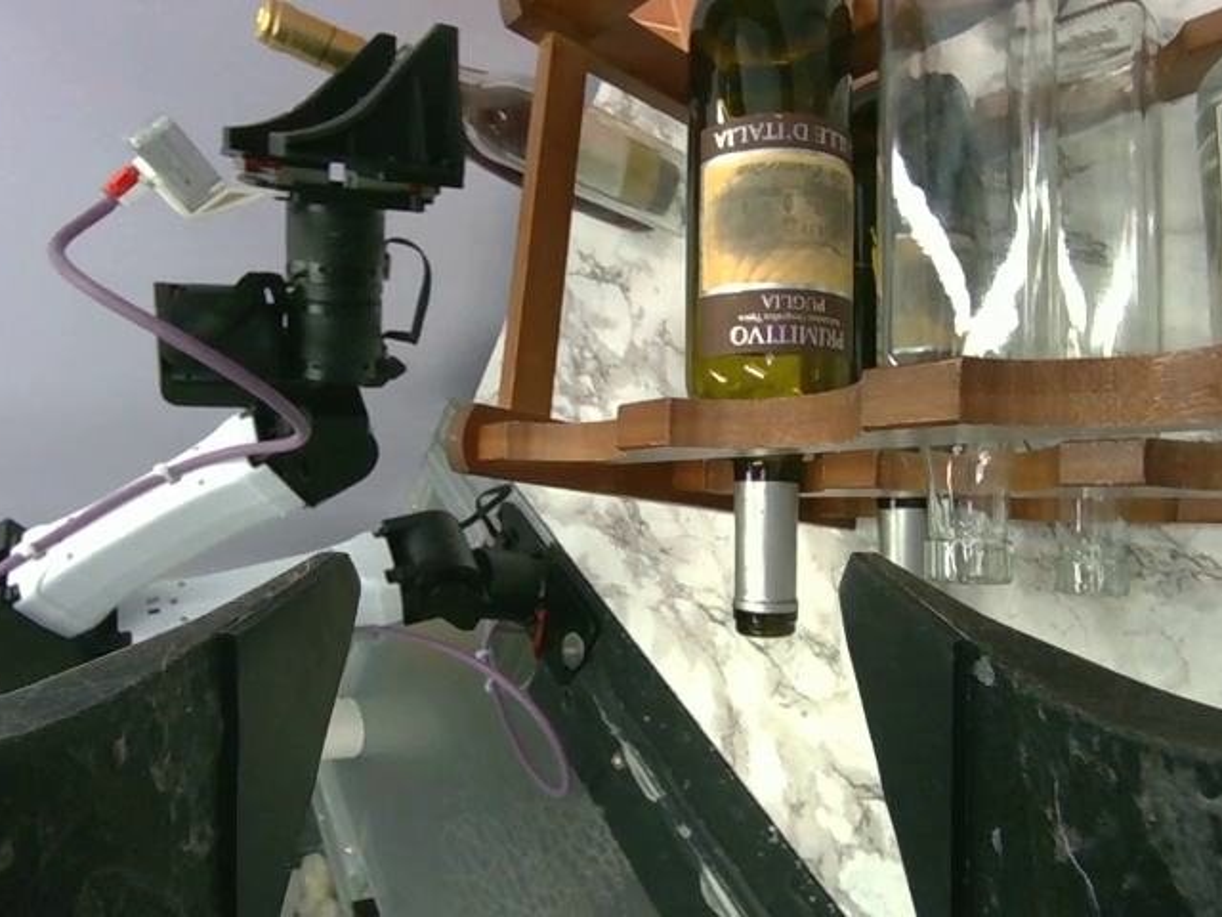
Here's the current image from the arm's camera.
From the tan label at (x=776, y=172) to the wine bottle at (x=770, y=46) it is 5.9 centimetres.
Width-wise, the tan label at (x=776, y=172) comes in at 6.5 centimetres.
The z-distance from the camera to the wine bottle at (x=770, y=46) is 35.3 centimetres.
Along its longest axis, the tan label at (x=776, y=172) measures 9.9 centimetres.
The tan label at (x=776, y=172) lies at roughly 34.2 centimetres from the camera.
